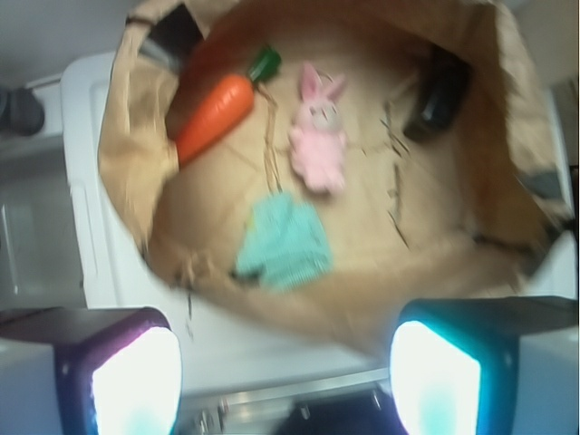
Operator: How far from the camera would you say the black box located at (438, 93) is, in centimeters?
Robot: Maybe 21.0 cm.
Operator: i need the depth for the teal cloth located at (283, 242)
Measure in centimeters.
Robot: I'd estimate 23.5 cm.
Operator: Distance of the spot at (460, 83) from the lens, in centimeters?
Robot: Its depth is about 20.8 cm.
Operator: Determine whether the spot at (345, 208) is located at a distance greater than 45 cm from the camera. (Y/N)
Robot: N.
